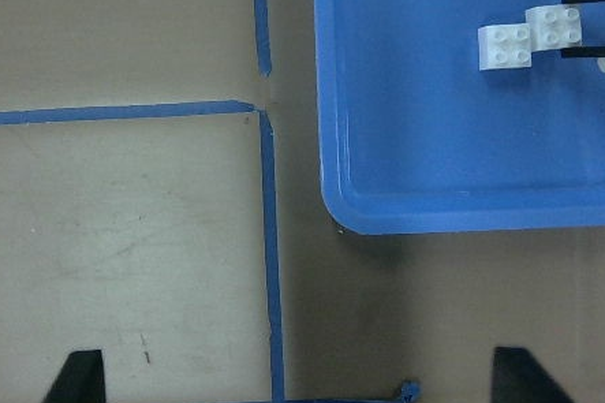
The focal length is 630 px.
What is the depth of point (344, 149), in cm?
48.4
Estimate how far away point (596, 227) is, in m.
0.49
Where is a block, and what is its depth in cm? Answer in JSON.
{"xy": [504, 44], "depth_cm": 46.4}
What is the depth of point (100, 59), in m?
0.50
